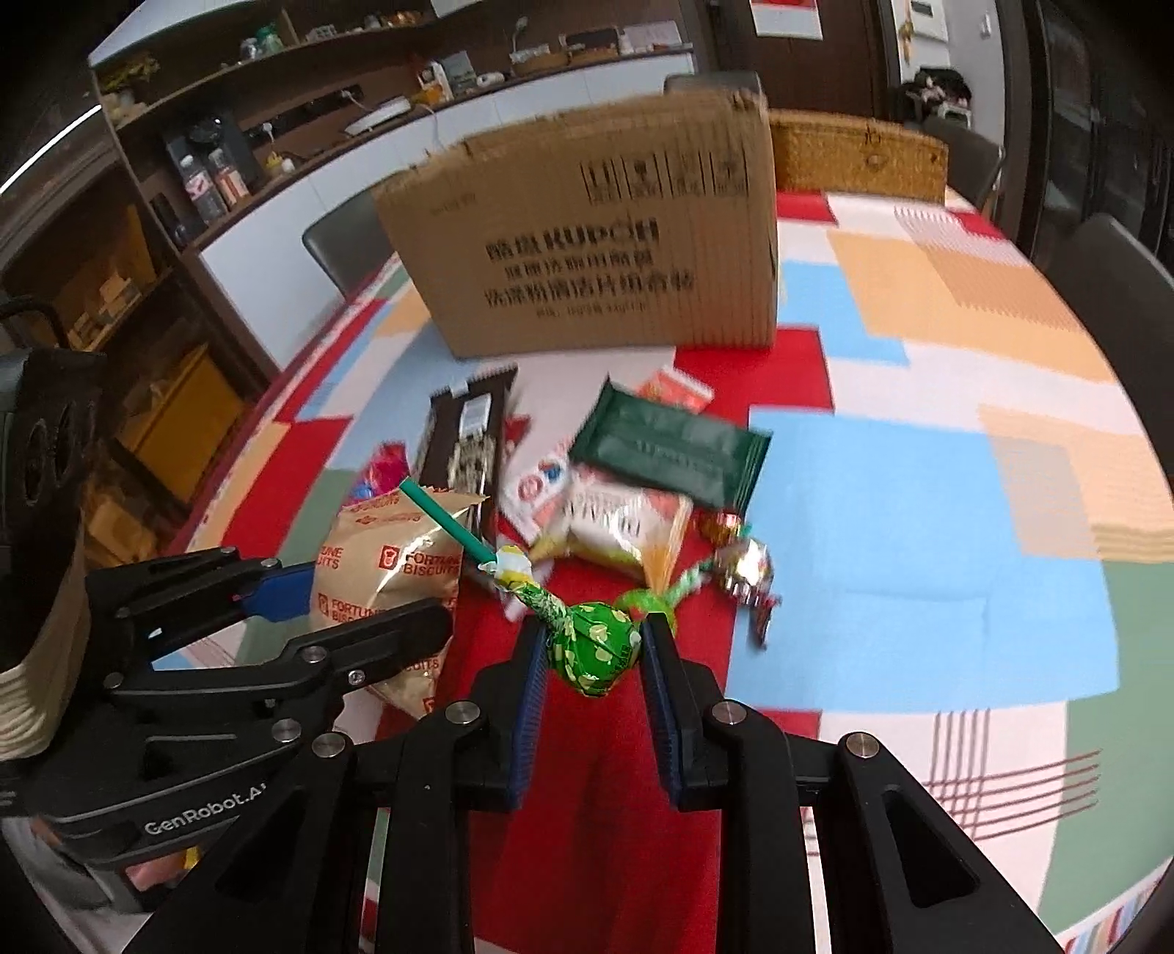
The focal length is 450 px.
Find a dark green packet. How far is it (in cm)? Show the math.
Location: (703, 459)
Endpoints: (586, 420), (757, 477)
Span in pixels = sqrt((757 - 586)^2 + (477 - 420)^2) = 180 px
Real span: about 8.8 cm
Depth = focal length * real span / span in pixels = 450 * 8.8 / 180 = 22.0 cm
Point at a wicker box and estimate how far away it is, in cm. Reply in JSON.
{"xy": [821, 150], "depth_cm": 36.0}
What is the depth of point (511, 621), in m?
0.198
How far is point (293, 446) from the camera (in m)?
0.334
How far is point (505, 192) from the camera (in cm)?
19.8
